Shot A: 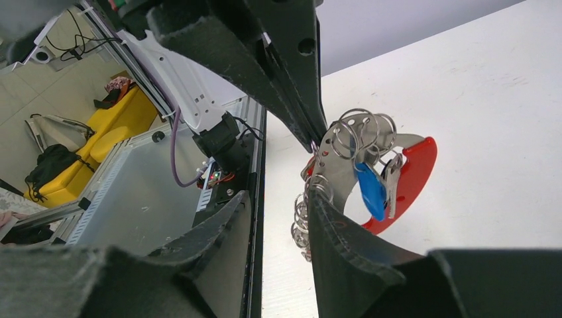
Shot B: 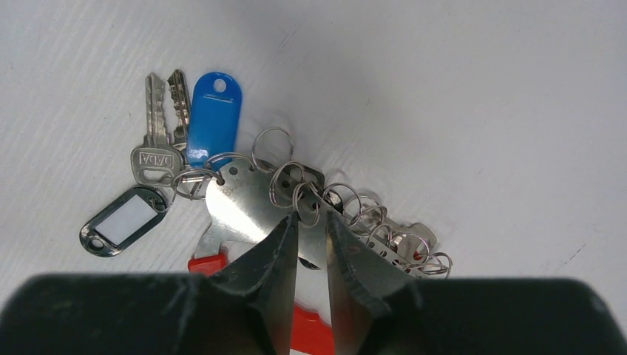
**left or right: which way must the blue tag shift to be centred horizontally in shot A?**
left

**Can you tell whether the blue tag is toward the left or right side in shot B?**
left

